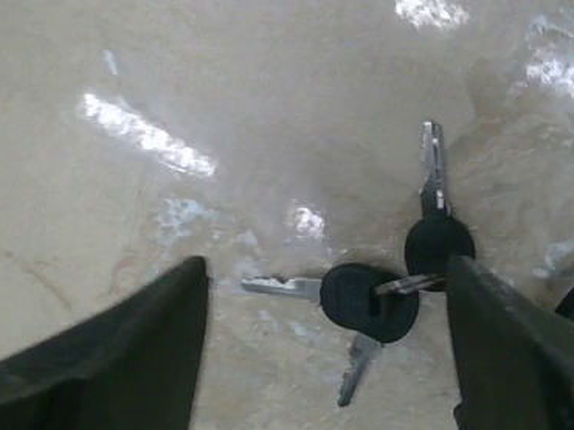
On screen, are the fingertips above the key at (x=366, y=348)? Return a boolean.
True.

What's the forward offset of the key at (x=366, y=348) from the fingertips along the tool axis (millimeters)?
I'd say 12 mm.

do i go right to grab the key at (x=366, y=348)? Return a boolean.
true

